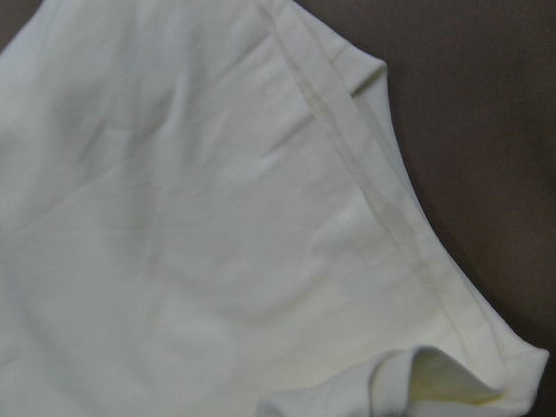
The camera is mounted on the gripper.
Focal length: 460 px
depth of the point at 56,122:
11.4 inches
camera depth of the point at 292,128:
9.9 inches
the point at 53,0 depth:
11.3 inches
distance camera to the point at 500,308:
9.3 inches
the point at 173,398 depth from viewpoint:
10.8 inches
